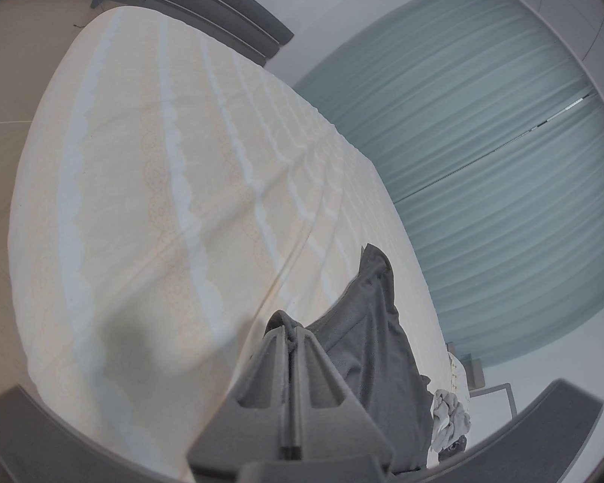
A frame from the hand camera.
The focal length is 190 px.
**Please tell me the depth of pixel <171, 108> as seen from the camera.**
13.3cm

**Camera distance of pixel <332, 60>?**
150.0cm

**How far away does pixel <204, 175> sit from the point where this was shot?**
14.2cm

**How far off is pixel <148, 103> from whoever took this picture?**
11.4cm

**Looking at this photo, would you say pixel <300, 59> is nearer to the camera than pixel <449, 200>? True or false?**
false

